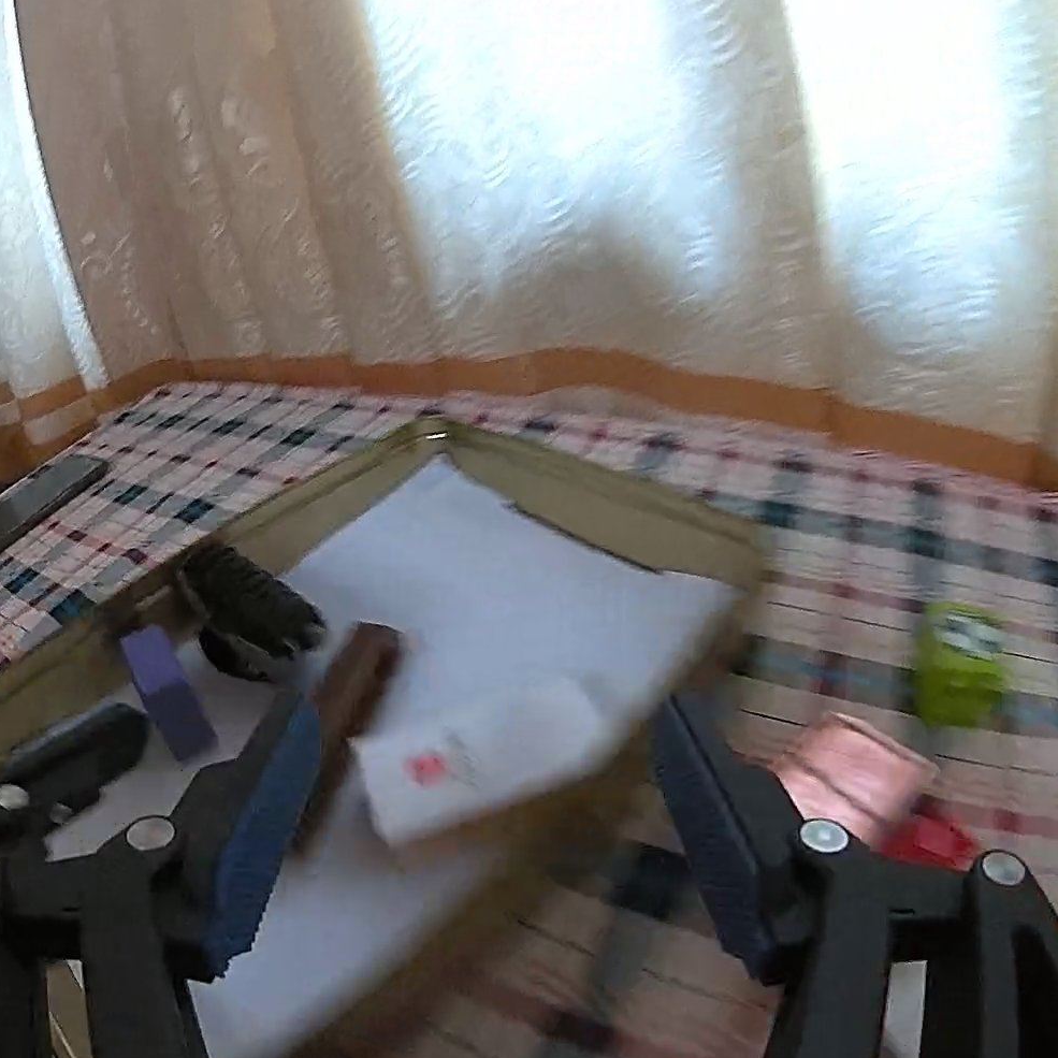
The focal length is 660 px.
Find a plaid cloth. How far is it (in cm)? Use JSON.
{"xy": [1012, 566], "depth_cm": 26.4}
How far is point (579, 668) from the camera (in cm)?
25.1
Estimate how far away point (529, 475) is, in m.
0.325
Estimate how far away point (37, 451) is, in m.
0.719
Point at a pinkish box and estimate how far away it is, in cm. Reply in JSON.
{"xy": [851, 765], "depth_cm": 18.3}
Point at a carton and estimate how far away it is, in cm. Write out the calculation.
Position in the image: (486, 765)
Edge pixels: (366, 799), (604, 716)
Apparent size = sqrt((604 - 366)**2 + (799 - 716)**2) = 252 px
Real size ~ 7.7 cm
Distance from the camera = focal length * real size / apparent size = 660 * 7.7 / 252 = 20.2 cm
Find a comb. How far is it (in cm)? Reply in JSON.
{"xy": [357, 684], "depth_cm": 22.6}
